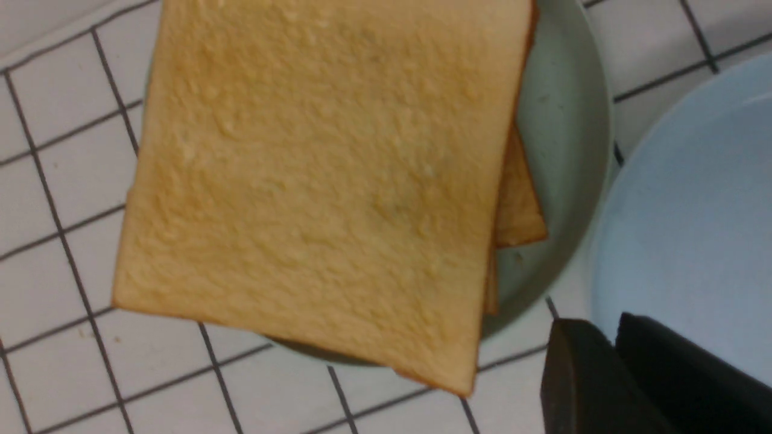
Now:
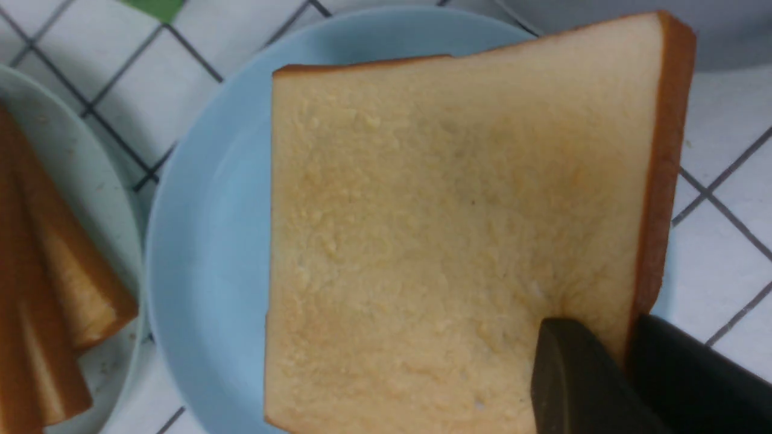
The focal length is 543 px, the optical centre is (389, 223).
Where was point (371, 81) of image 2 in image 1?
out of view
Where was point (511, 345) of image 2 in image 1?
moved
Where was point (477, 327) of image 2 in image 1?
moved
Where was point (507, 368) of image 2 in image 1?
moved
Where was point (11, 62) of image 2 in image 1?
out of view
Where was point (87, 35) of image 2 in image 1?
out of view
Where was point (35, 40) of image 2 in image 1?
out of view
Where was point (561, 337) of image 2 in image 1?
on the gripper
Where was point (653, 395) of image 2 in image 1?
on the gripper
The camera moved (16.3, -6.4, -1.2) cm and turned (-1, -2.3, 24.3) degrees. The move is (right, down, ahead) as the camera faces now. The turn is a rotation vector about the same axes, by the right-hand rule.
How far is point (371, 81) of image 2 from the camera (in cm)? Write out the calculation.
Same point in image 1: out of view, so can't triangulate
Estimated depth ≈ 14.9 cm
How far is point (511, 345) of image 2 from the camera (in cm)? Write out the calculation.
Same point in image 1: it moved, so can't triangulate
Estimated depth ≈ 12.3 cm
